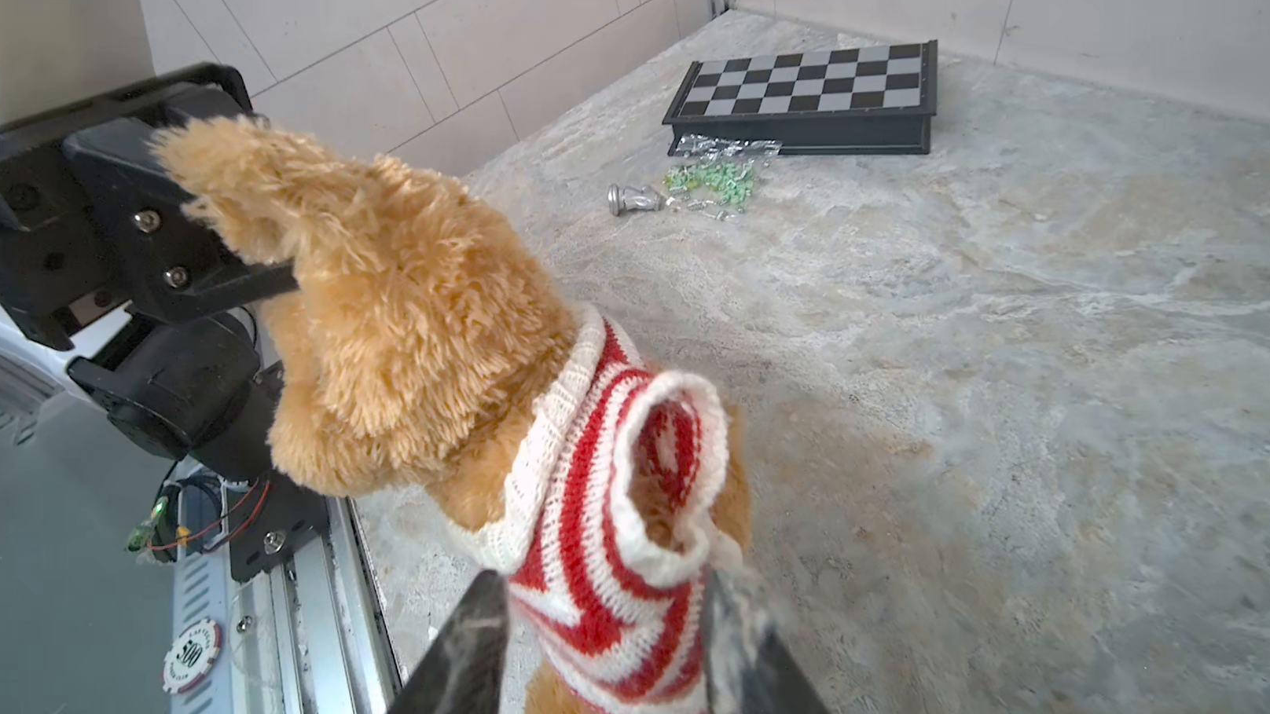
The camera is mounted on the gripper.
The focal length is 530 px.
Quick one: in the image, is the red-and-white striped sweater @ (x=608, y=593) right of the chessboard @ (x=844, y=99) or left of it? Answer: left
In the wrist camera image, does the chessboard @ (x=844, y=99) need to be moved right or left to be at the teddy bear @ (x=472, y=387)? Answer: left
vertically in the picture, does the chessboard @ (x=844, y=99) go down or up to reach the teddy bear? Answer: down
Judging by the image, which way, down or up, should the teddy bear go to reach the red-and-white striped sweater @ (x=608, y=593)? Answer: down
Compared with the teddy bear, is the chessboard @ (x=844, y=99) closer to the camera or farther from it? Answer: farther
